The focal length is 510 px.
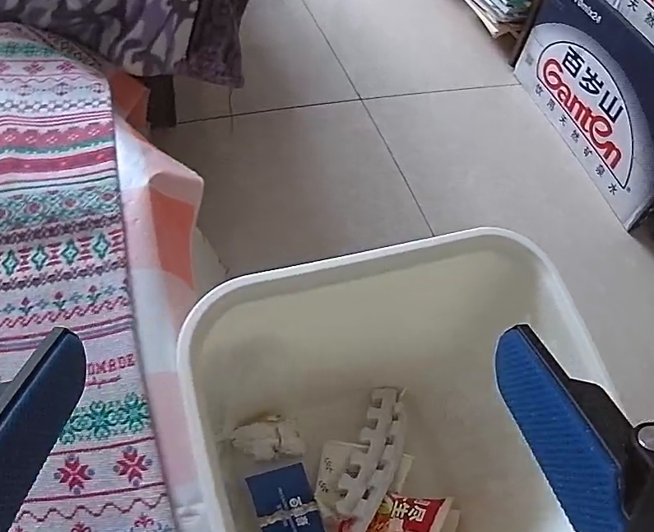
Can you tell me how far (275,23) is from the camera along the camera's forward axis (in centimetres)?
80.9

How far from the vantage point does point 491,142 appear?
73.0 cm

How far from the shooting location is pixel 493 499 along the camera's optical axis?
37.6cm

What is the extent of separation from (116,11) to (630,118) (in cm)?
67.5

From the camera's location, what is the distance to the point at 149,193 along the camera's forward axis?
0.278 meters

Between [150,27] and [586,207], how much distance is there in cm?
64.0

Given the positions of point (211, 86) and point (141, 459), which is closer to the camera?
point (141, 459)

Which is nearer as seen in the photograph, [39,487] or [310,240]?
[39,487]

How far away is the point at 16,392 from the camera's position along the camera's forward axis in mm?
78

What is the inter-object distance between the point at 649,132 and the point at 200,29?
603mm

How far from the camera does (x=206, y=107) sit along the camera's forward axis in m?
0.680

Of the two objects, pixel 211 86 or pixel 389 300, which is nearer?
pixel 389 300

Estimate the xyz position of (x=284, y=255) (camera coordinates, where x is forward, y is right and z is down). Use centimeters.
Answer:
(58.1, -4.9, -1.2)

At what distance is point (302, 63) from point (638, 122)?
0.527 m

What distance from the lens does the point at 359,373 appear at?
1.391ft

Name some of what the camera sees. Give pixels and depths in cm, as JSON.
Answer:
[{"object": "small blue carton", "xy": [290, 520], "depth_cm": 41.1}, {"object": "table", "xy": [31, 183], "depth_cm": 26.0}, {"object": "white scalloped foam strip", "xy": [381, 438], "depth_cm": 44.2}, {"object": "white bin", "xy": [558, 306], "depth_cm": 28.4}]

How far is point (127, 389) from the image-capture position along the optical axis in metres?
0.216

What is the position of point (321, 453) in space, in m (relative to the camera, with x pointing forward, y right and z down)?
(0.446, -0.003, 0.173)
